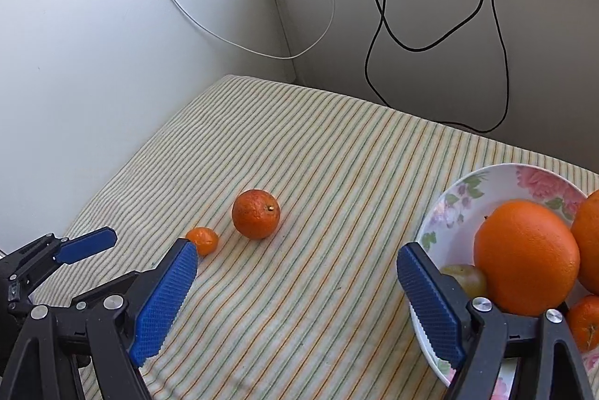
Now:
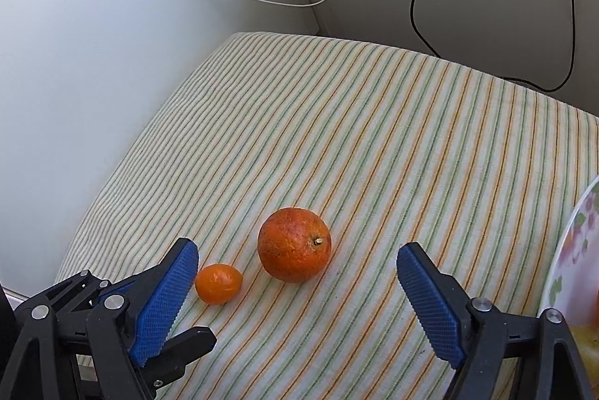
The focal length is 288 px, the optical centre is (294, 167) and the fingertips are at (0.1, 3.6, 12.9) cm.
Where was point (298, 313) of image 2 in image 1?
[255, 261]
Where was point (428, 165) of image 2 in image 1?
[351, 170]
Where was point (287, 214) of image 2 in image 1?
[254, 190]
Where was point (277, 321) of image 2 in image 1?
[240, 266]
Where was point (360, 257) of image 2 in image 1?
[299, 226]
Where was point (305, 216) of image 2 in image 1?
[264, 194]
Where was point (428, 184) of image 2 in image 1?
[349, 182]
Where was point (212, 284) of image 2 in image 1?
[197, 238]
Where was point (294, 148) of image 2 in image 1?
[263, 157]
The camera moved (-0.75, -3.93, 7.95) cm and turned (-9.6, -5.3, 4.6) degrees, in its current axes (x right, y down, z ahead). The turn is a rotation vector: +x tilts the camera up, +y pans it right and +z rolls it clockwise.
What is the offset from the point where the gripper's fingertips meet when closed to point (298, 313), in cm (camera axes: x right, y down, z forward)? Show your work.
In image 1: (255, 261)
Lens distortion: too large to triangulate
Estimated depth ≈ 13.4 cm
Right of the camera ≈ 0.2 cm
Down from the camera ≈ 7.5 cm
From the fingertips = (right, down, depth) - fingertips = (0.2, 7.5, 13.4) - (0.1, 3.6, 12.9) = (0.1, 3.9, 0.5) cm
If I closed now, would that point be between the fingertips? no
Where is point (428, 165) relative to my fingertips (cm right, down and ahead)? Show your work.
In image 1: (351, 170)
Lens distortion: too large to triangulate
Estimated depth ≈ 15.1 cm
Right of the camera ≈ 7.6 cm
Down from the camera ≈ -0.1 cm
From the fingertips = (right, down, depth) - fingertips = (7.6, -0.1, 15.1) - (0.1, 3.6, 12.9) = (7.5, -3.7, 2.2) cm
If I closed now, would that point be between the fingertips? no
